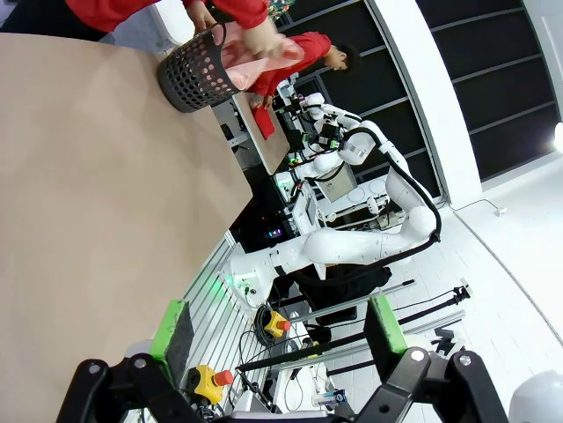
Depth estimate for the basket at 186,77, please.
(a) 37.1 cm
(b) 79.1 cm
b
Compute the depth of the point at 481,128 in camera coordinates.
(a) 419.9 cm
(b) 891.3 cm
a
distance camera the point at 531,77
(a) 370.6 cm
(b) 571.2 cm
a
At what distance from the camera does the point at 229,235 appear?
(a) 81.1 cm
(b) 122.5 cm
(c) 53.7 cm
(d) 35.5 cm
b
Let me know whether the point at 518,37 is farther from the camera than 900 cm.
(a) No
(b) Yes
a
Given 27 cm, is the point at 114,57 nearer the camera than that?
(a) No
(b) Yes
a
